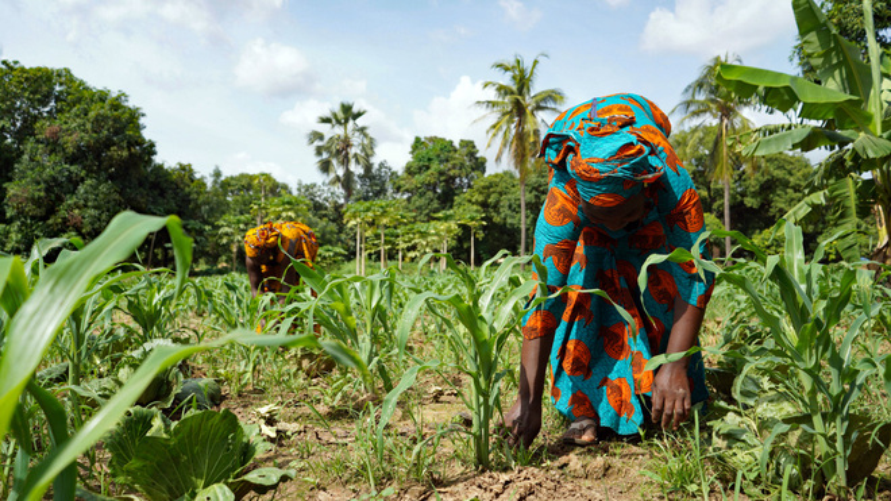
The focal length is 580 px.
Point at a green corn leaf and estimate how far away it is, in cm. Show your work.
Position in the image: (397, 393)
Endpoints: (377, 438), (429, 361)
Apparent size = √((429 − 377)² + (438 − 361)²) = 93 px
Physical size ≈ 30.0 cm
Distance = focal length × physical size / apparent size = 580 × 30.0 / 93 = 187.1 cm
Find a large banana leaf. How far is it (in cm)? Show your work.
Position in the image: (795, 95)
Endpoints: (718, 72), (871, 118)
Apparent size = √((871 − 718)² + (118 − 72)²) = 160 px
Physical size ≈ 109.3 cm
Distance = focal length × physical size / apparent size = 580 × 109.3 / 160 = 396.2 cm
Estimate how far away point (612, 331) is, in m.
2.508
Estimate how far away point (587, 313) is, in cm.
250.2
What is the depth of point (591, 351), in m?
2.512
